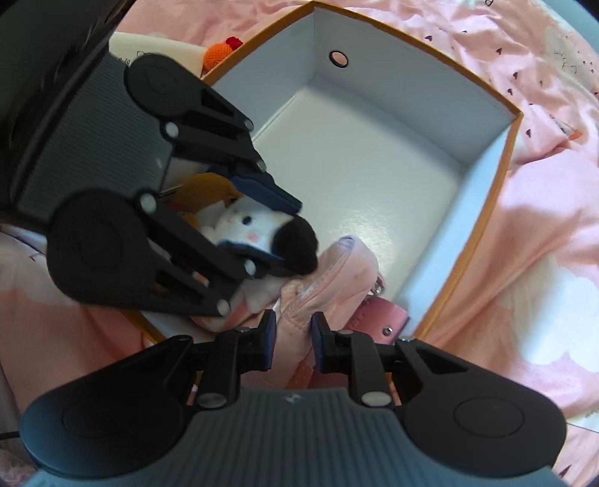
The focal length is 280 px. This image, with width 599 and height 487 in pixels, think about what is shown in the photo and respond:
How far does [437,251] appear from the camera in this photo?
0.21 m

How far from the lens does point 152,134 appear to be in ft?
0.38

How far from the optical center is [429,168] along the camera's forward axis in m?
0.26

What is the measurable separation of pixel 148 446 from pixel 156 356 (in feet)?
0.13

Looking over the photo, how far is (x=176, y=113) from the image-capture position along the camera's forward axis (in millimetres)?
126

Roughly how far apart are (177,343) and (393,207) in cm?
23.2

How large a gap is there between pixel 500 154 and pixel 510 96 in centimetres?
20.9

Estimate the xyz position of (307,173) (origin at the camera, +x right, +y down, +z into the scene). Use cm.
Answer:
(1.3, -7.6, 27.0)

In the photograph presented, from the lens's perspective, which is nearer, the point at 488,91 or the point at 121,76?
the point at 121,76

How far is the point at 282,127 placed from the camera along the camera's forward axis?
0.921 ft

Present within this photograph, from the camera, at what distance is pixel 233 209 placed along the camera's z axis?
19.0 cm

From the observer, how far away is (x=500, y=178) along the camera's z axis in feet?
0.51

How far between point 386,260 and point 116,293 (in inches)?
8.62

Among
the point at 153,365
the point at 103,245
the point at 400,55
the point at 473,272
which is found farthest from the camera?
the point at 473,272

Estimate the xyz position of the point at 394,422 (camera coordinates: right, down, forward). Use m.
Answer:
(0.020, 0.035, 0.047)

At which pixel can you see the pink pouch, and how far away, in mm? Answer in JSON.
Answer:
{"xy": [330, 277], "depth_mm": 175}

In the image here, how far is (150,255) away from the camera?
4.25 inches

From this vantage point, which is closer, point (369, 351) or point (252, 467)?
point (252, 467)
